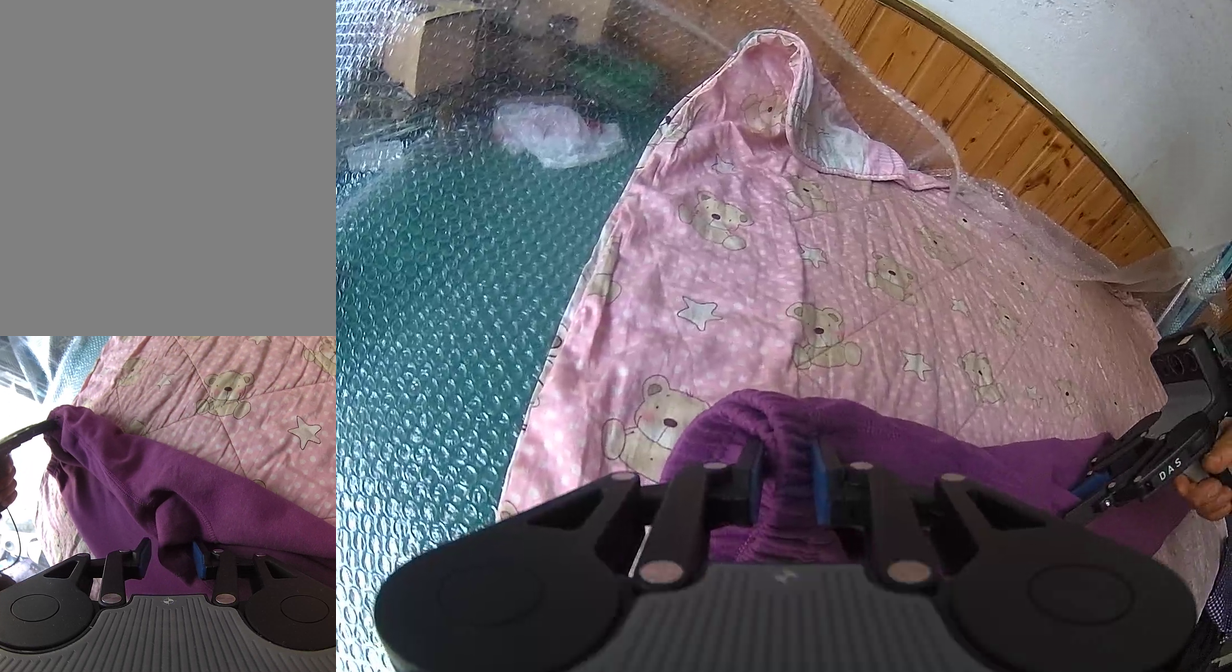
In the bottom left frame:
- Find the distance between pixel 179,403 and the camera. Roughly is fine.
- approx. 9 inches
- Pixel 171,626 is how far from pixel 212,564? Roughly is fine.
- approx. 2 inches
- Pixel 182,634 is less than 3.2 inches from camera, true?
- yes
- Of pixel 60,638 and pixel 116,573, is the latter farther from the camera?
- yes
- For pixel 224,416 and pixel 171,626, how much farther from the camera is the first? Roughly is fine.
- approx. 5 inches
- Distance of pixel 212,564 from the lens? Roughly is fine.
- approx. 3 inches
